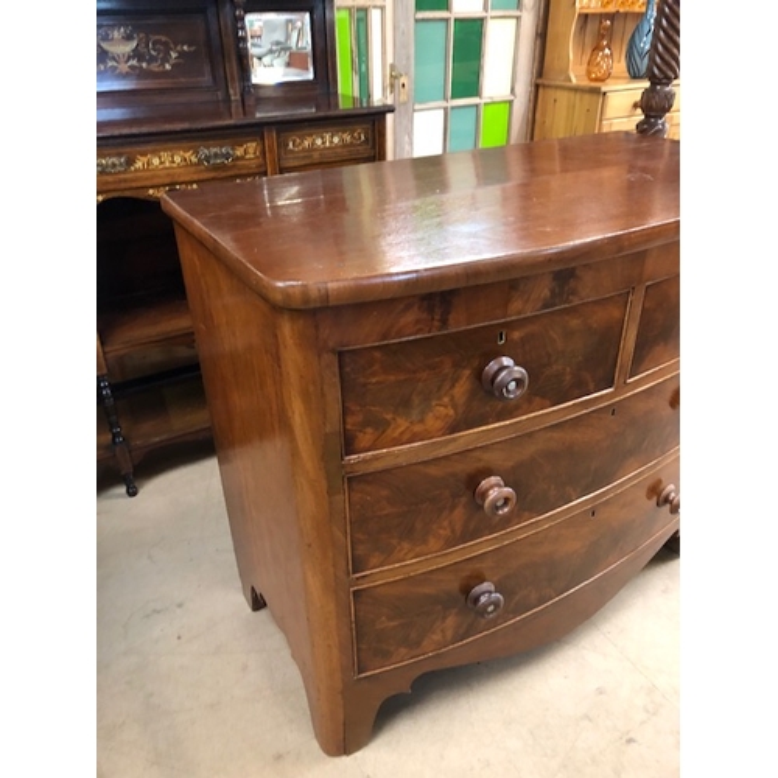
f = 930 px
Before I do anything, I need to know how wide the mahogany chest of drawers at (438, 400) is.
About 105 centimetres.
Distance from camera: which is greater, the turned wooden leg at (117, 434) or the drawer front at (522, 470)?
The turned wooden leg.
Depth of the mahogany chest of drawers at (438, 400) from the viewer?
About 144 centimetres.
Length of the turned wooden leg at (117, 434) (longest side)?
About 32 centimetres.
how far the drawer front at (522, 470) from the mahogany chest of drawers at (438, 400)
About 25 centimetres.
